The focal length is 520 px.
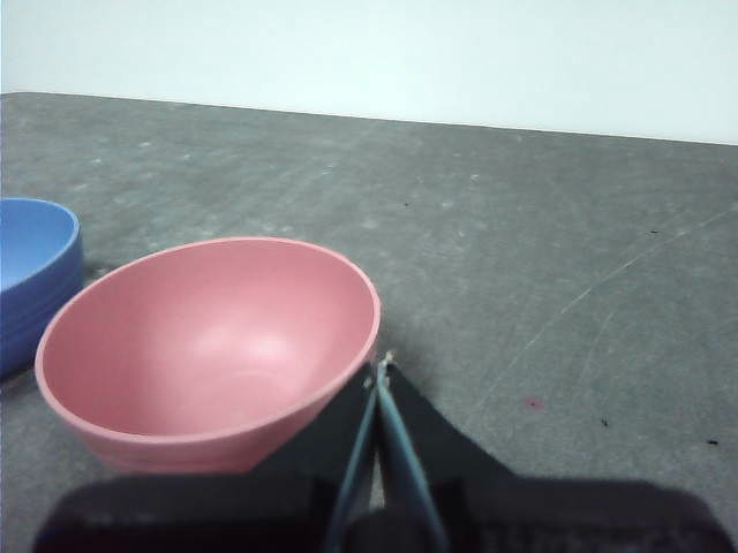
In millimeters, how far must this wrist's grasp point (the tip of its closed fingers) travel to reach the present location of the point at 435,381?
185

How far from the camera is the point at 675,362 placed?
1.065ft

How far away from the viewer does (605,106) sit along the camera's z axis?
0.71 metres

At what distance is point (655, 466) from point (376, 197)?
0.36 metres

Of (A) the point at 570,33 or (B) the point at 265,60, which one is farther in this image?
(B) the point at 265,60

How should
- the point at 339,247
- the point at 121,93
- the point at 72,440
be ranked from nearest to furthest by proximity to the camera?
1. the point at 72,440
2. the point at 339,247
3. the point at 121,93

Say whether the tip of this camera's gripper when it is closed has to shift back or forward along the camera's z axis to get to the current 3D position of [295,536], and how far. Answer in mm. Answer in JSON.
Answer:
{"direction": "back", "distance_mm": 80}

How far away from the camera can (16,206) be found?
0.35 metres

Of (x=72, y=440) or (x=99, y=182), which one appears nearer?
(x=72, y=440)

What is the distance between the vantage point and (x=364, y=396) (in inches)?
4.29

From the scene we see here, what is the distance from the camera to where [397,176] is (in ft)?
1.95

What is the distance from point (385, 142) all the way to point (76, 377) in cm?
53.3

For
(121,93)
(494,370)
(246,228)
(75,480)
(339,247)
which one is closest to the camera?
(75,480)

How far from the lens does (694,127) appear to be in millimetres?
697

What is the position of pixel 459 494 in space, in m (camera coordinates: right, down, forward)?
(0.009, 0.025, 0.060)

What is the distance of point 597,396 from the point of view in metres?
0.30

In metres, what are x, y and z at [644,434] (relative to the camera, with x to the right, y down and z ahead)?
(0.141, 0.085, 0.277)

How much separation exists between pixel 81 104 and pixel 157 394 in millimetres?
777

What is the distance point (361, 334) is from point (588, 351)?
0.16 m

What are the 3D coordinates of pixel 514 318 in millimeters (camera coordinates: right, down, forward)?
(95, 31, 363)

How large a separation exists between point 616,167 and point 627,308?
0.30 meters

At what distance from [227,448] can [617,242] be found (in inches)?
15.39

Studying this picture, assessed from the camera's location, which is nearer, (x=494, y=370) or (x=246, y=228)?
(x=494, y=370)

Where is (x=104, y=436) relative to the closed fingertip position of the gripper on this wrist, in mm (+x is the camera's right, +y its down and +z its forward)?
(-92, 29, 43)

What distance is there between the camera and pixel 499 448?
0.27 metres

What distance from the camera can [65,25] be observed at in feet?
2.85

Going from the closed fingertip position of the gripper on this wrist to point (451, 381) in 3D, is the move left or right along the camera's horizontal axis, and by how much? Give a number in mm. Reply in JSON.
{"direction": "right", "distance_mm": 44}
